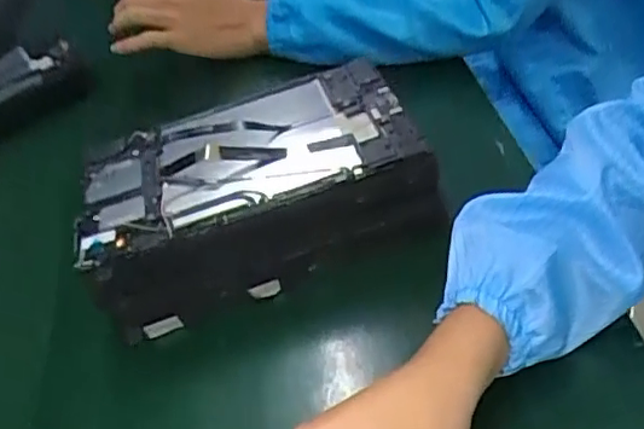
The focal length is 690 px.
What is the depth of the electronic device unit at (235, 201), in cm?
51.2
